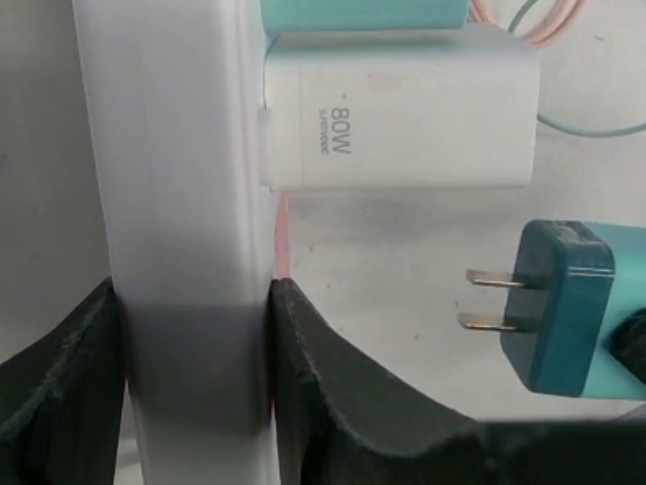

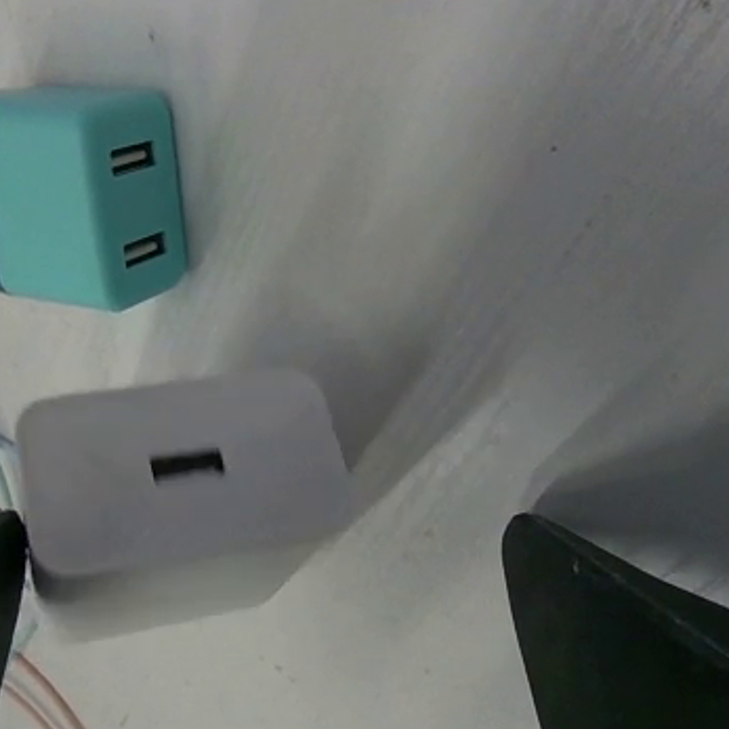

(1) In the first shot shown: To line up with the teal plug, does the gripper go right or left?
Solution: right
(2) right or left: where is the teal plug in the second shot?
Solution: left
